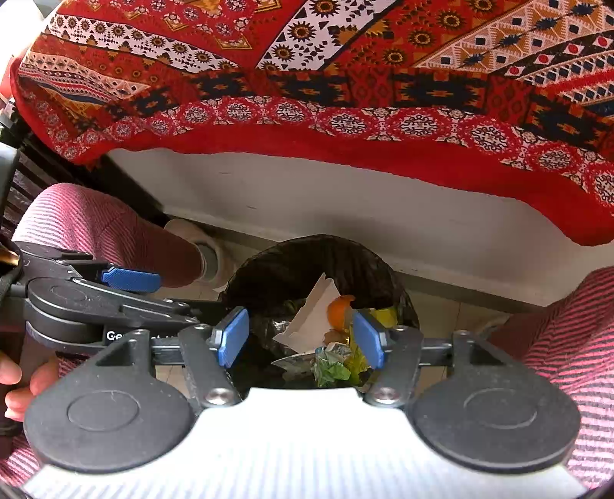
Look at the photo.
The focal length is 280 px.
[request] Range to the red patterned tablecloth at 344,76?
(a) 16 cm
(b) 23 cm
[reply] a
[request] Guess how far the white paper scrap at 313,312 is from the lens.
(a) 49 cm
(b) 100 cm
[reply] a
[request] Which one's further back, pixel 428,96 or pixel 216,244?
(a) pixel 428,96
(b) pixel 216,244
[reply] b
[request] What's the camera depth reading for pixel 288,356?
(a) 48 cm
(b) 29 cm
(c) 17 cm
[reply] a
[request] Which one is closer up, pixel 481,33 or pixel 306,316?
(a) pixel 481,33
(b) pixel 306,316
[reply] a
[request] please estimate depth for pixel 508,156
(a) 16 cm
(b) 75 cm
(c) 34 cm
(d) 164 cm
[reply] a
